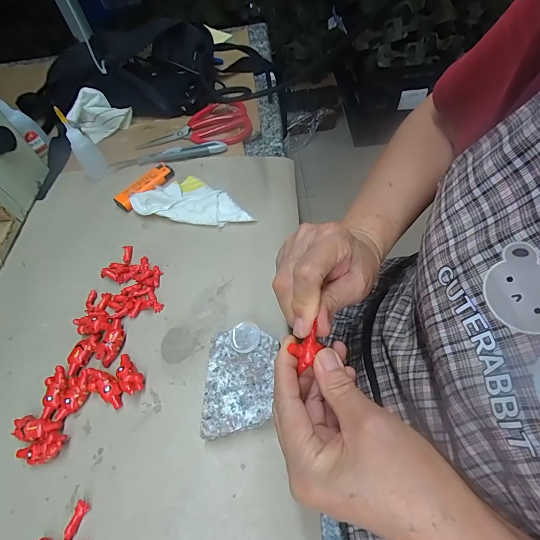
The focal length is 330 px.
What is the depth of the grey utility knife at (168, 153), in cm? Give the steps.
Opposite edges: (110, 165), (228, 146)
Physical size across the line of sight ~ 15.9 cm
Size in the image = sqrt((228 - 110)**2 + (165 - 146)**2) = 120 px
Depth = focal length * physical size / size in the image = 330 * 15.9 / 120 = 43.7 cm
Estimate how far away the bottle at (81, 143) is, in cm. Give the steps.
Opposite edges: (55, 106), (103, 177)
Physical size across the line of sight ~ 10.7 cm
Size in the image = sqrt((103 - 55)**2 + (177 - 106)**2) = 86 px
Depth = focal length * physical size / size in the image = 330 * 10.7 / 86 = 41.1 cm
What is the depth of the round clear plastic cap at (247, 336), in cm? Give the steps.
Opposite edges: (245, 321), (245, 353)
Physical size across the line of sight ~ 2.7 cm
Size in the image = 353 - 321 = 32 px
Depth = focal length * physical size / size in the image = 330 * 2.7 / 32 = 27.8 cm
